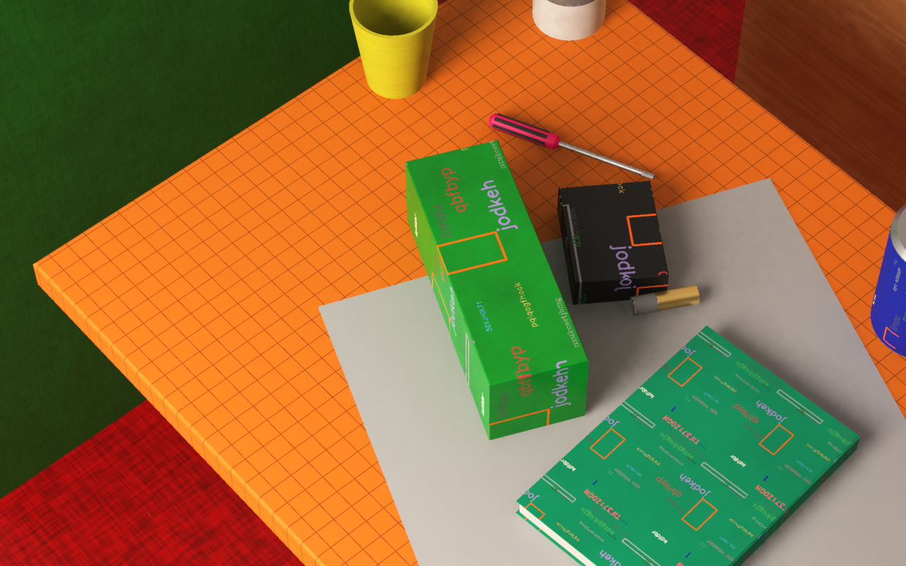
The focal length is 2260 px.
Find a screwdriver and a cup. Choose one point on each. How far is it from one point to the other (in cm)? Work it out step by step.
Screwdriver: pixel (551, 141), depth ≈ 177.3 cm
Cup: pixel (394, 43), depth ≈ 174.9 cm
Gap across the image ≈ 14.3 cm
Depth gap = 177.3 - 174.9 = 2.4 cm
Total distance = √(gap across the image² + depth gap²) = √(14.3² + 2.4²) = 14.5 cm
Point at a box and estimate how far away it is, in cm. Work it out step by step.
Pixel: (611, 242)
Opposite edges: (563, 249), (660, 233)
Apparent size = √((660 - 563)² + (249 - 233)²) = 98 px
Physical size ≈ 7.4 cm
Depth = focal length · physical size / apparent size = 2260 · 7.4 / 98 = 170.7 cm
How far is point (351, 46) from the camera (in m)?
2.258
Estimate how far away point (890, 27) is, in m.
2.111
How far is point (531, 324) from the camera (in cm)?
159.3
